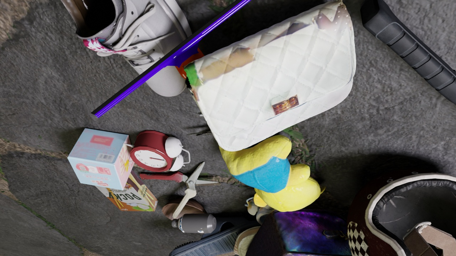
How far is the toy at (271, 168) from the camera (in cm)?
61.6
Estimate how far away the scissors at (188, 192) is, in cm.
74.2
